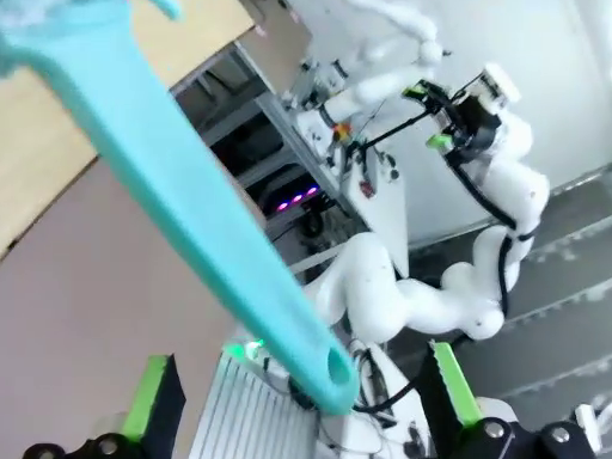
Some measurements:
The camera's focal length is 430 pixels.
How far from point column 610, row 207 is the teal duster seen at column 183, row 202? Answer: approximately 4128 mm
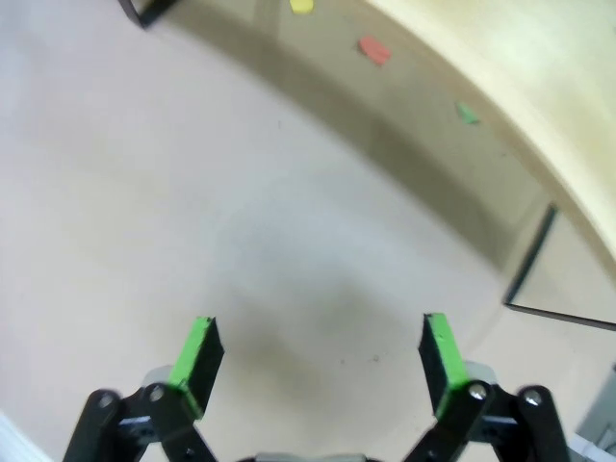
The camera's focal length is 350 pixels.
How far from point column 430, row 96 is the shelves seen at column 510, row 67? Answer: approximately 176 mm
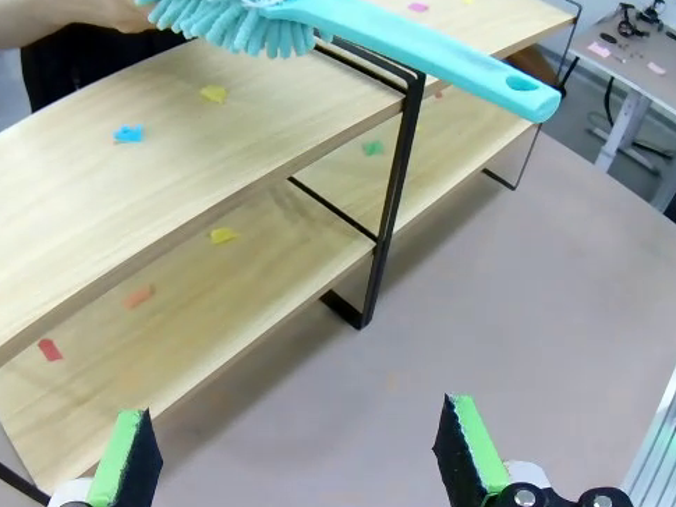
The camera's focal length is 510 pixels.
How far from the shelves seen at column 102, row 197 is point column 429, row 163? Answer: approximately 432 mm
